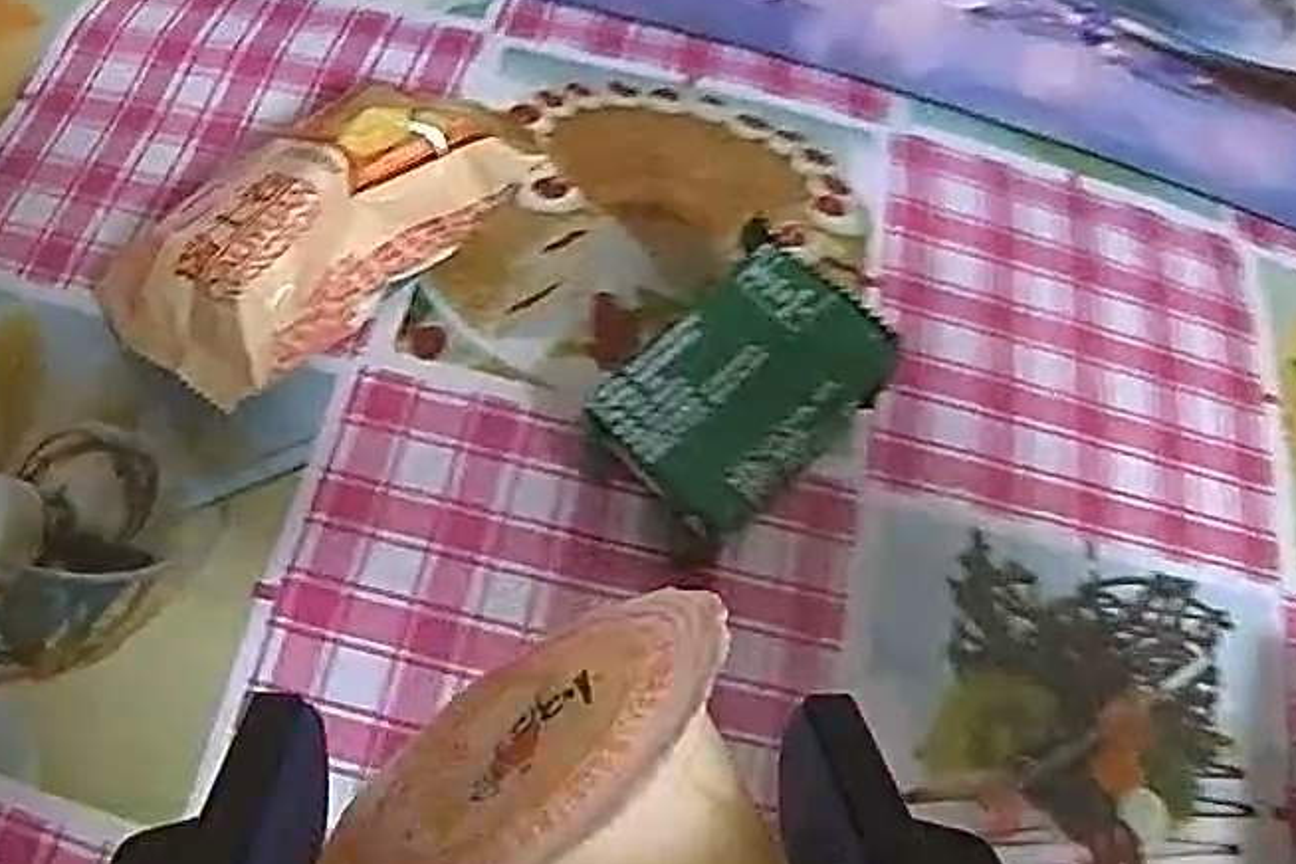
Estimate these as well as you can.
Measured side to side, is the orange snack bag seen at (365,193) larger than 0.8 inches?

Yes

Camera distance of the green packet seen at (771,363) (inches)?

Maybe 10.6 inches.

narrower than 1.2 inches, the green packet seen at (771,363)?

No

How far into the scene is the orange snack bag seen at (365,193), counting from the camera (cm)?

That's 27.9 centimeters.

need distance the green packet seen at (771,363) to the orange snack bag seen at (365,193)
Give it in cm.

Just about 10.2 centimeters.

